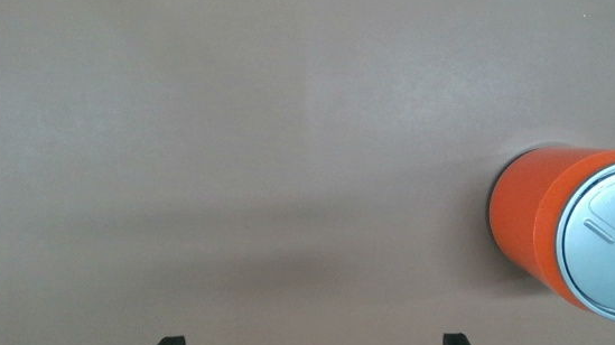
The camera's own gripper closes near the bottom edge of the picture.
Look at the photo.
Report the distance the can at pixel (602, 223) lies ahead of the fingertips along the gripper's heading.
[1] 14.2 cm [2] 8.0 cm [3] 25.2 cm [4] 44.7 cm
[3]

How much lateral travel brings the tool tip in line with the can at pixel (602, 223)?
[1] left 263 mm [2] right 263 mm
[2]

